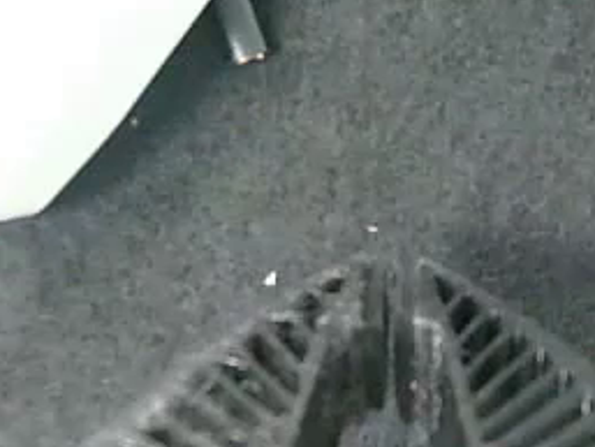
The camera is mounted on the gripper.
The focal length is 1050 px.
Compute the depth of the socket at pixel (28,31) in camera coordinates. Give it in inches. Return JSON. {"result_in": 4.9}
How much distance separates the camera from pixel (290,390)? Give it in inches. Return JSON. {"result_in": 4.2}
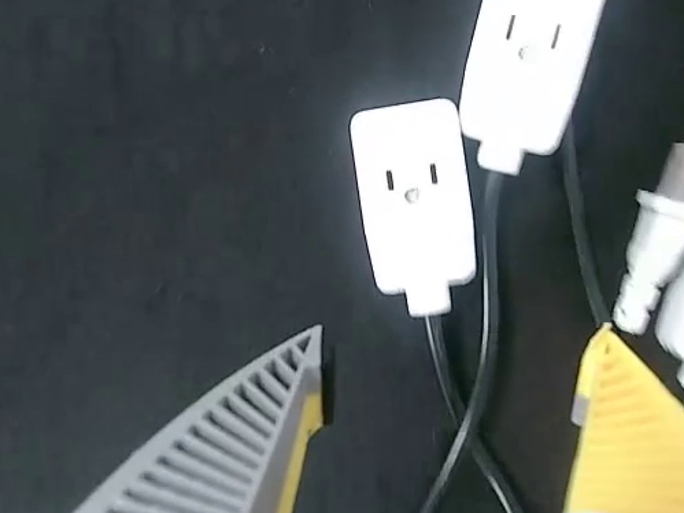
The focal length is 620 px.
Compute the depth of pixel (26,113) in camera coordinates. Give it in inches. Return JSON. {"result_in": 7.8}
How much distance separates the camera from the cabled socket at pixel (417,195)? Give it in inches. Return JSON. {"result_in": 6.6}
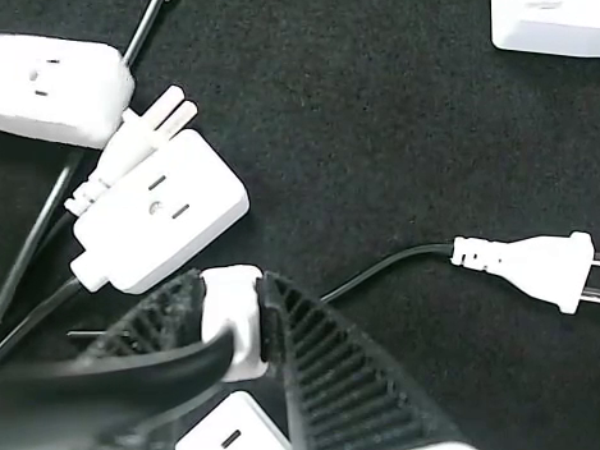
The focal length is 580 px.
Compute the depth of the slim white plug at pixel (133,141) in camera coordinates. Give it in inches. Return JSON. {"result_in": 7.0}
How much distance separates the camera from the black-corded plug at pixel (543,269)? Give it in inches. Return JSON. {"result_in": 7.0}
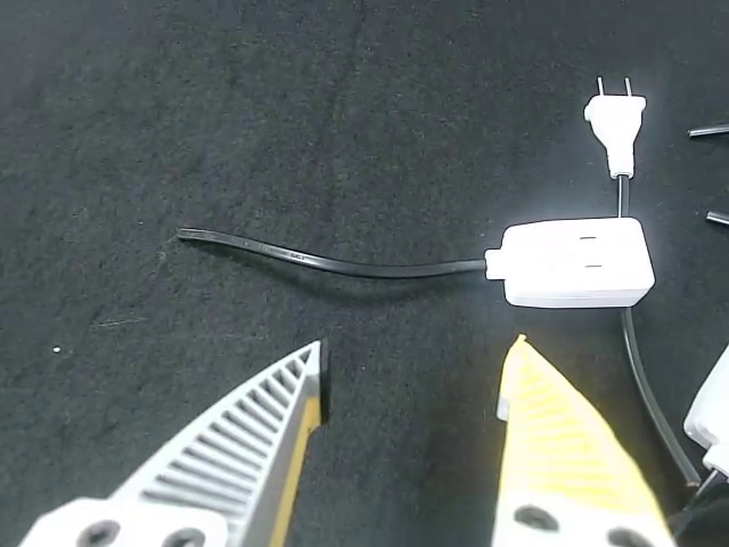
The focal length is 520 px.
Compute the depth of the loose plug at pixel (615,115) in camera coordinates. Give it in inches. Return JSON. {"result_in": 9.1}
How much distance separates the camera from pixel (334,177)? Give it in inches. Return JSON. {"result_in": 9.1}
